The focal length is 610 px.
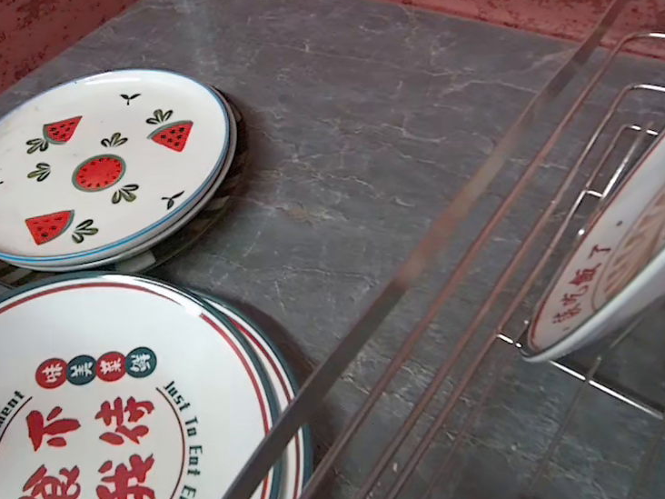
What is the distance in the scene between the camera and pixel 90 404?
1.037 ft

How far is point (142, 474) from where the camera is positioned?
297mm

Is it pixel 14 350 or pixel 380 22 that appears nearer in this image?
pixel 14 350

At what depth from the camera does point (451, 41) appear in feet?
1.766

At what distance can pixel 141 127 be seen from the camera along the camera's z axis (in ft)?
1.482

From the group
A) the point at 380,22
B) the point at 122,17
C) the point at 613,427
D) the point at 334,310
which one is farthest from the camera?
the point at 122,17

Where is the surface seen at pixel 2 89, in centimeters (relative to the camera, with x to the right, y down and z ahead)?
(-37.1, -16.8, 61.8)

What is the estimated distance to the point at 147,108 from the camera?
1.535 ft

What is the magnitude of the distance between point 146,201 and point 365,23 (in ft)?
0.941

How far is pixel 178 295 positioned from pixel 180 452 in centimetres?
8.1

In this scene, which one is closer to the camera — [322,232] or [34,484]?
[34,484]

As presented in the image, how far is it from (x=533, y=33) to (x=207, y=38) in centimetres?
28.7

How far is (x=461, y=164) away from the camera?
17.46 inches

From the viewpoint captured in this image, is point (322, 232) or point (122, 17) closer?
point (322, 232)

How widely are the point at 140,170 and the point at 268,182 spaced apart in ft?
0.307

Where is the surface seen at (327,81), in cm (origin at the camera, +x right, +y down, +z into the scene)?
(-0.7, -13.4, 52.0)

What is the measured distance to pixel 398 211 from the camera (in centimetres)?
42.0

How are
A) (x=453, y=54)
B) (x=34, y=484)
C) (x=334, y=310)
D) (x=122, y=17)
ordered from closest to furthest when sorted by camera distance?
1. (x=34, y=484)
2. (x=334, y=310)
3. (x=453, y=54)
4. (x=122, y=17)

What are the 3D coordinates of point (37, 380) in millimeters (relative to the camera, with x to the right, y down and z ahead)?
(-164, 69, 321)

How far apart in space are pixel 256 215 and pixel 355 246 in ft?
0.237

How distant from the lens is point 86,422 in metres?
0.311

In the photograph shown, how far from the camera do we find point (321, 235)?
1.341 feet

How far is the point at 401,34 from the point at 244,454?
1.265 ft
